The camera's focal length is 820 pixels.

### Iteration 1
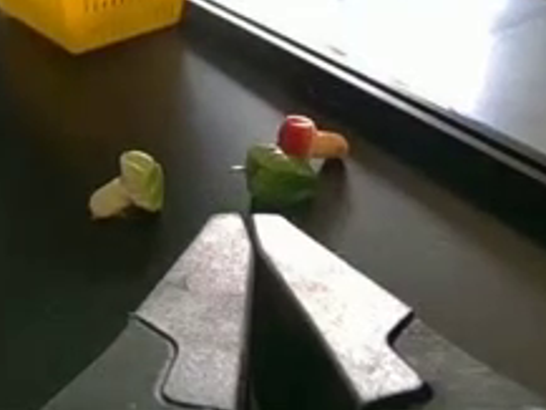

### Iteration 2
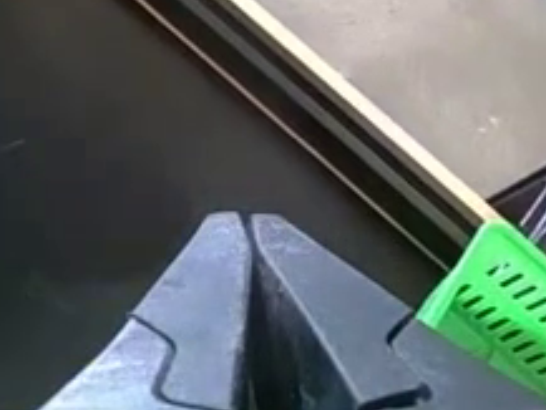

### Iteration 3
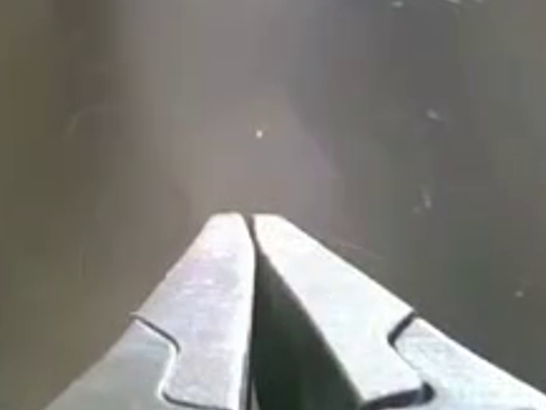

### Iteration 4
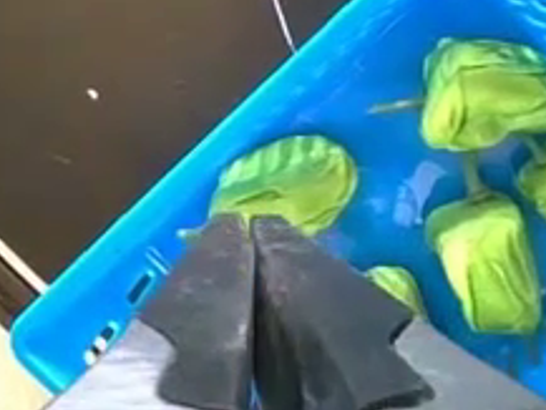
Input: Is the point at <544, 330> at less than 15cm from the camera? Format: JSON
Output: {"answer": false}
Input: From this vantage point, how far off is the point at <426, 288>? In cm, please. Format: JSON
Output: {"answer_cm": 24.4}
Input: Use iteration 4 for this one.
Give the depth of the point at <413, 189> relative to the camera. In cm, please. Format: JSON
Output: {"answer_cm": 23.3}
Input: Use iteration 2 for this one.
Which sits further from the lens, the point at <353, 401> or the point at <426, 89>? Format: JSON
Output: {"answer": "point at <426, 89>"}
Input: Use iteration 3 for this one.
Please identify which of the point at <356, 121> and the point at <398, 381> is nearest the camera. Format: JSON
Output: {"answer": "point at <398, 381>"}
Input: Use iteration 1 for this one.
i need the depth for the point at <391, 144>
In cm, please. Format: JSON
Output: {"answer_cm": 44.8}
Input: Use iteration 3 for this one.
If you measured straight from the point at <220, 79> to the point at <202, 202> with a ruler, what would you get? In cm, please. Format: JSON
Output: {"answer_cm": 4.6}
